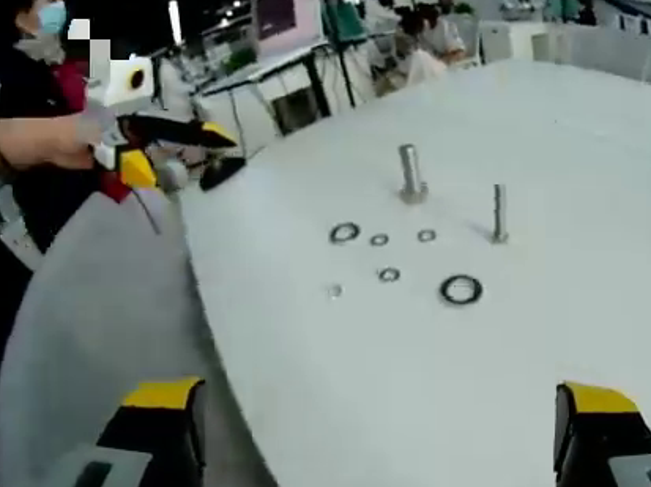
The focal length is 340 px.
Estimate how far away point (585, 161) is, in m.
0.367
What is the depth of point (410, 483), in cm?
15.2
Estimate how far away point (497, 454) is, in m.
0.152
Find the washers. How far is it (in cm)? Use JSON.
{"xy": [462, 287], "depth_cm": 26.2}
